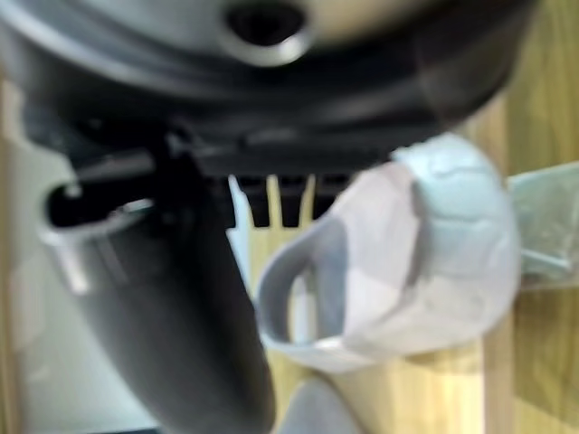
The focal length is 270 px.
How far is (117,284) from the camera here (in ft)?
0.168

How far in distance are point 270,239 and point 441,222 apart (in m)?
0.208

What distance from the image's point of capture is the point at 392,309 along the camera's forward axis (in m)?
0.124

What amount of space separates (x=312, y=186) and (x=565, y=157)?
227 mm

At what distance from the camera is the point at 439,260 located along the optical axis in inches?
4.12

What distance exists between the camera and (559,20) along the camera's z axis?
7.96 inches

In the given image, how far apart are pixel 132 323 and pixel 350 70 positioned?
6.3 cm

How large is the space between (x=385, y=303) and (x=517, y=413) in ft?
0.783

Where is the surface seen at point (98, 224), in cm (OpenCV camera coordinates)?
(-3.4, 0.0, 4.7)

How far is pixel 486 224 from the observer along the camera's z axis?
0.101 metres

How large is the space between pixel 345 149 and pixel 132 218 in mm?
45

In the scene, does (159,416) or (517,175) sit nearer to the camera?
(159,416)

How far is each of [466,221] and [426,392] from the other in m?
0.081

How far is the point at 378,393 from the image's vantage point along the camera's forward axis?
0.527 ft

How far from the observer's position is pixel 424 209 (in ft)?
0.364

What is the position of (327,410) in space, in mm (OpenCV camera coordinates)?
(26, 132, 192)

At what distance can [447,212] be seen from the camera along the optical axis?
0.346 feet

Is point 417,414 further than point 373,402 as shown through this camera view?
No

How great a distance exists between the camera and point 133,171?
0.178 ft

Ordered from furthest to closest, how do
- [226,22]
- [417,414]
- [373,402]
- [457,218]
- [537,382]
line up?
[537,382]
[373,402]
[417,414]
[457,218]
[226,22]

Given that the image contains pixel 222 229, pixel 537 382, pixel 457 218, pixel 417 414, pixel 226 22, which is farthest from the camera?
pixel 537 382

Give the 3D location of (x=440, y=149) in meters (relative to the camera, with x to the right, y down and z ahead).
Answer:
(0.059, -0.030, 0.109)

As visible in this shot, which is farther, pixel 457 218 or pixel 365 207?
pixel 365 207
